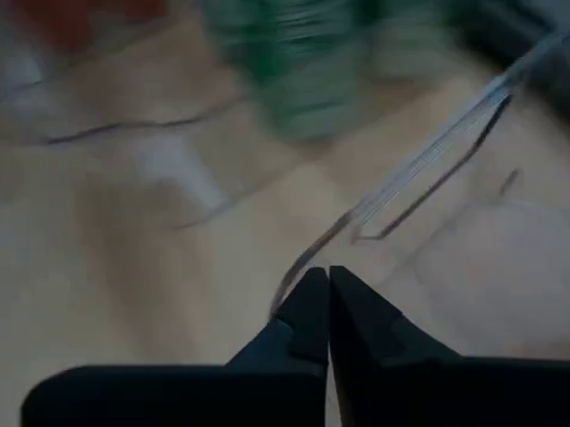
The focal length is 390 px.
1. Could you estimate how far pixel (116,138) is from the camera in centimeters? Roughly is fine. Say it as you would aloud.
Twenty-six centimetres
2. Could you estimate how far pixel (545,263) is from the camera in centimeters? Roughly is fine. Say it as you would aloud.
Twenty centimetres
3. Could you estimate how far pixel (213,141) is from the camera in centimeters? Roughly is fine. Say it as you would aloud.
Twenty-five centimetres
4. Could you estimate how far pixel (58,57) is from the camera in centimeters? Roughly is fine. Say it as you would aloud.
Thirty centimetres
